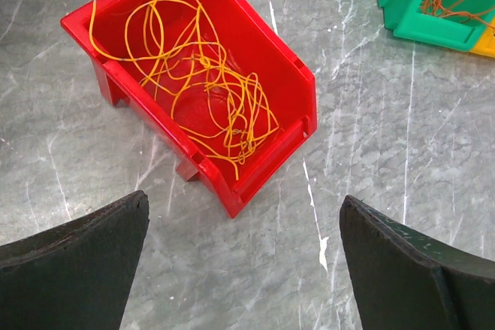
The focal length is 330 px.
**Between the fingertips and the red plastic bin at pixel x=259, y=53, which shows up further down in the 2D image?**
the fingertips

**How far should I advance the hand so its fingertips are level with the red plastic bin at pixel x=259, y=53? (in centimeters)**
16.2 centimeters

